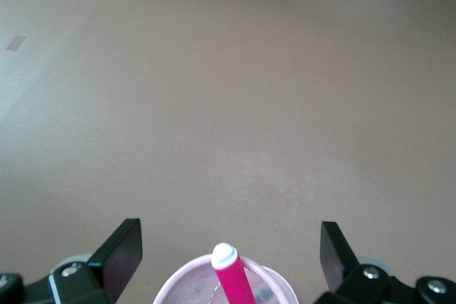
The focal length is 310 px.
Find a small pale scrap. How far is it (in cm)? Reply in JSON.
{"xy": [16, 43], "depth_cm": 48.7}
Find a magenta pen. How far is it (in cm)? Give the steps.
Pixel: (226, 262)
Opposite edges: (220, 281), (244, 271)
Size in pixels = sqrt((244 - 220)^2 + (281 - 271)^2) = 26 px
Actual size: about 1.5 cm
Distance = focal length * actual size / size in pixels = 310 * 1.5 / 26 = 17.9 cm
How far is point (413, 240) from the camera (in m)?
0.255
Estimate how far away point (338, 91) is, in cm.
33.4
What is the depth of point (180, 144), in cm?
34.1
